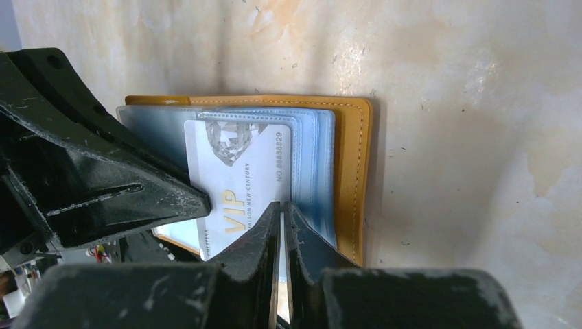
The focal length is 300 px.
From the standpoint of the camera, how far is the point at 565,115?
82 millimetres

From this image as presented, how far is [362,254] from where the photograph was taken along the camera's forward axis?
0.443 ft

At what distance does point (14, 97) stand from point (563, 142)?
8.16 inches

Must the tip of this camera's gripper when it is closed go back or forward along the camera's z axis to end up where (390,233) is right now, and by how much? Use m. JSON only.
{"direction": "back", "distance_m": 0.024}

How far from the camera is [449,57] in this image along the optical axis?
97 millimetres

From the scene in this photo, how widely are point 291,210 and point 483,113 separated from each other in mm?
78

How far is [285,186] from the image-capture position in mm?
145

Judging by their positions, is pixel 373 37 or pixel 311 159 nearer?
pixel 373 37

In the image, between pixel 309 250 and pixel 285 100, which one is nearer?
pixel 309 250

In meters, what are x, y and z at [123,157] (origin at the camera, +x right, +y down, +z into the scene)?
(-0.084, -0.004, 0.147)

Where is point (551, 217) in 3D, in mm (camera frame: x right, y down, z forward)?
(79, 16, 89)

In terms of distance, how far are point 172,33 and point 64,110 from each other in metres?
0.083

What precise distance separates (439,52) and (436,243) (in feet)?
0.228

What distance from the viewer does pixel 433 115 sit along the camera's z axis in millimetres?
104

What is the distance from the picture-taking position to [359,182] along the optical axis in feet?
0.412

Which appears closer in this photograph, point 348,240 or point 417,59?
point 417,59

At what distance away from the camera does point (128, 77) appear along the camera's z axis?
251 mm

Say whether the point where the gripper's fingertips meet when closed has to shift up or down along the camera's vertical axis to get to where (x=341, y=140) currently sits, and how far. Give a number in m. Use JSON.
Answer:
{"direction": "up", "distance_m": 0.032}

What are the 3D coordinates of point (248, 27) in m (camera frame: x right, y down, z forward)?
(-0.022, -0.071, 0.150)

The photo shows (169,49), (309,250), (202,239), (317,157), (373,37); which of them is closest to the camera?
(309,250)

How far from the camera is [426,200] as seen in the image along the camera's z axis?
112mm

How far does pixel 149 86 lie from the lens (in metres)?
0.230

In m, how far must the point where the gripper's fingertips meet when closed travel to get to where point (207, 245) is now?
0.058

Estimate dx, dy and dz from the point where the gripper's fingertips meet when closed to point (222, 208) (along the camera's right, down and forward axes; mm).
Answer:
(-34, 2, 12)

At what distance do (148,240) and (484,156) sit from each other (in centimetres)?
30.5

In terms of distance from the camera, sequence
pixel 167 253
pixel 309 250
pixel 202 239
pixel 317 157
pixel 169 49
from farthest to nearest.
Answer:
pixel 167 253 → pixel 169 49 → pixel 202 239 → pixel 317 157 → pixel 309 250

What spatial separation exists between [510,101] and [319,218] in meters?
0.085
